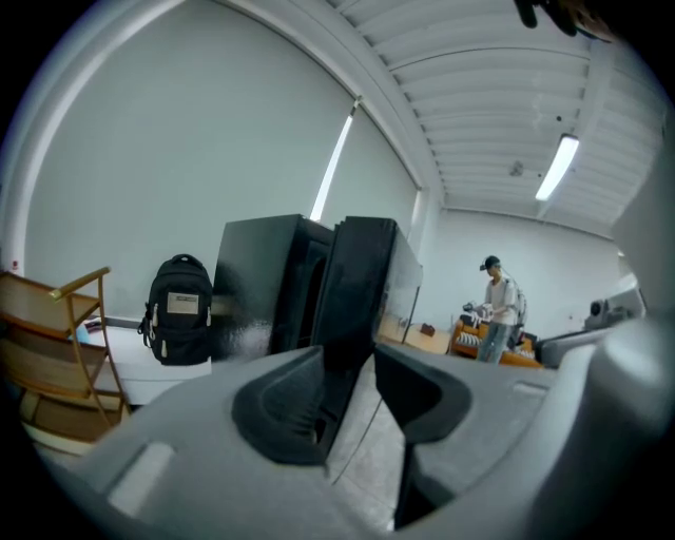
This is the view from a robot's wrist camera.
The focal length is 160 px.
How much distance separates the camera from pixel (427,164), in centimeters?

I'd estimate 186 cm.

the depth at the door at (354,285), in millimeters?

The depth is 99 mm.

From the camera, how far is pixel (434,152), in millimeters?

Somewhere near 1750 mm.

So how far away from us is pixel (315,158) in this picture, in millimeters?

Approximately 985 mm.

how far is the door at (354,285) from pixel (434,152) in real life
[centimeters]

About 266 cm.

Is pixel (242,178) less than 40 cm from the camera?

no

